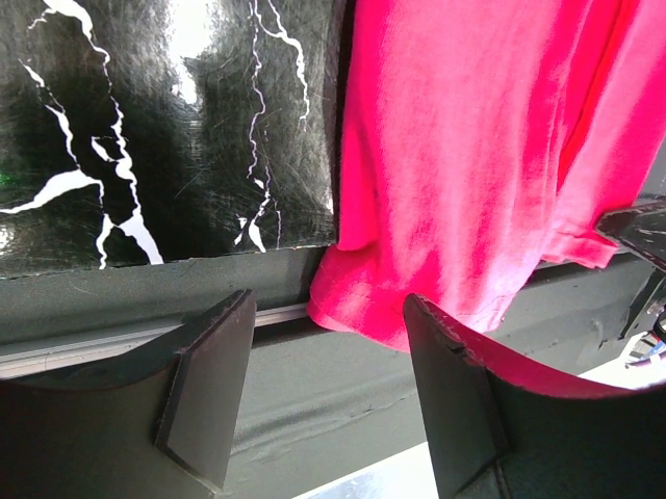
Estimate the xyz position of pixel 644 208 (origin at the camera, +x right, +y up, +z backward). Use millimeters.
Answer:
(159, 23, -206)

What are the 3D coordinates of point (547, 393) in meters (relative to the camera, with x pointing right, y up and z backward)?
(0.032, -0.021, -0.061)

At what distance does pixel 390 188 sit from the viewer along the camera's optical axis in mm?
134

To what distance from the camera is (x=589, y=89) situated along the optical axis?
0.166 m

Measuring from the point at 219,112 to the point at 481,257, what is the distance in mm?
105

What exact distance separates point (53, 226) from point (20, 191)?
0.44 inches

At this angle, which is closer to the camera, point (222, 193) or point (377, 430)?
point (222, 193)

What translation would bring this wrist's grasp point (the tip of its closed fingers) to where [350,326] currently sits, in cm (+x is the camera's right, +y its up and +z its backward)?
(0.8, -1.1, -1.8)

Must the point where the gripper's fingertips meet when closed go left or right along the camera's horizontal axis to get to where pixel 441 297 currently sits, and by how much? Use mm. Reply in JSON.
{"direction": "right", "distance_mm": 42}

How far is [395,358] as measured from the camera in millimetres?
211

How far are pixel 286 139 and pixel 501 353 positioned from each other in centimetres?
8.5

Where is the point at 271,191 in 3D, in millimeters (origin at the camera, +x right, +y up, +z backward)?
(-21, 20, -132)

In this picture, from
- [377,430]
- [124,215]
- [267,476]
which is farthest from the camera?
[377,430]

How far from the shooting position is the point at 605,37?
0.158 metres

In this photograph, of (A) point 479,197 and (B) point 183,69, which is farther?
(A) point 479,197

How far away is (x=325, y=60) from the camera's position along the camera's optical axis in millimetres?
119

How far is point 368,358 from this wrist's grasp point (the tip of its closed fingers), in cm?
6.3

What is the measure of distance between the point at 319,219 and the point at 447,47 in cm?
6.8

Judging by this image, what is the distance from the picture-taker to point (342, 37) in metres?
0.118

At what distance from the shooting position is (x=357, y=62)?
0.385 ft

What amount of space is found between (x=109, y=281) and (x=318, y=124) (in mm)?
80

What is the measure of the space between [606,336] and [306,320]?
0.296 m

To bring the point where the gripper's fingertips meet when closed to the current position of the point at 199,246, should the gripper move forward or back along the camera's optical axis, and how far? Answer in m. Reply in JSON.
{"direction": "back", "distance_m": 0.020}

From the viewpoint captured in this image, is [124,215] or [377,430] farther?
[377,430]

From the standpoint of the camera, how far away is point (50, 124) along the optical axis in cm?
9.5

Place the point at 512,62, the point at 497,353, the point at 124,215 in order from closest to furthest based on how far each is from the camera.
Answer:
the point at 497,353 → the point at 124,215 → the point at 512,62

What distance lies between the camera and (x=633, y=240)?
20.8cm
